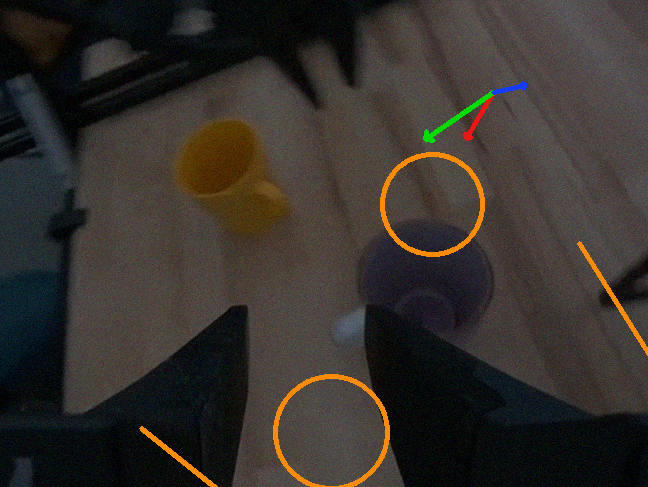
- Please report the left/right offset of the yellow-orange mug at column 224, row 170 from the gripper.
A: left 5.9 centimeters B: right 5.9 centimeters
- A: left 5.9 centimeters
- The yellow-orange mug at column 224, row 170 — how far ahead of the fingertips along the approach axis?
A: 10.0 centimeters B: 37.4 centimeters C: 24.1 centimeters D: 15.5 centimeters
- B: 37.4 centimeters
